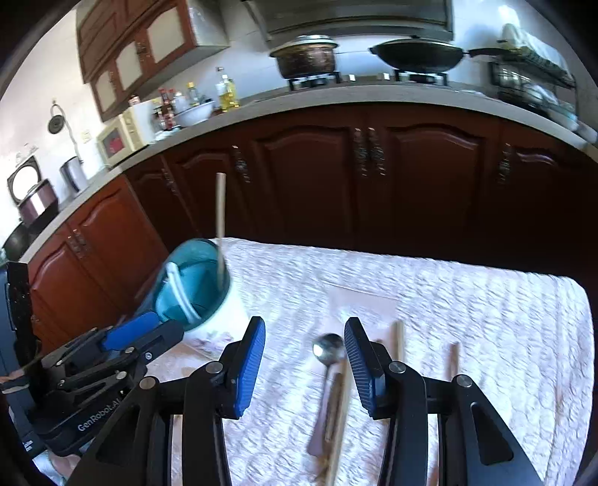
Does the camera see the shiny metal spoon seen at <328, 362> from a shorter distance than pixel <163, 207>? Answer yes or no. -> yes
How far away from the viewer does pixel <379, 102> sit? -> The camera is 45.2 cm from pixel <379, 102>.
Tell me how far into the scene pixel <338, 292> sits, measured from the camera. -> Close to 32.7 cm.
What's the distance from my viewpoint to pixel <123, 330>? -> Roughly 14.7 cm.
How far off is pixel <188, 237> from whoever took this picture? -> Roughly 109.5 cm from the viewpoint.
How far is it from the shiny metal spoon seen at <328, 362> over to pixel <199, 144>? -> Just about 80.1 cm.
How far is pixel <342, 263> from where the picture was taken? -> About 33.2 cm from the camera.
